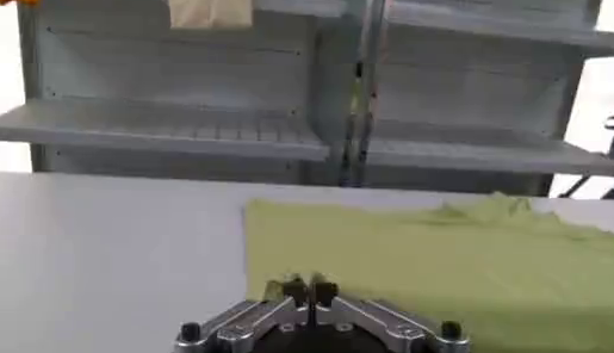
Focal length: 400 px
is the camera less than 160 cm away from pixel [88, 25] yes
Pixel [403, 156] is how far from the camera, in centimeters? 112.6 cm
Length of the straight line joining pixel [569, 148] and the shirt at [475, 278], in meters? 1.285 m
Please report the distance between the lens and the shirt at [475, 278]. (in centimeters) 40.5 cm
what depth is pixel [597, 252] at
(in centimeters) 50.0 cm
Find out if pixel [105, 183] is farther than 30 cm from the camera yes
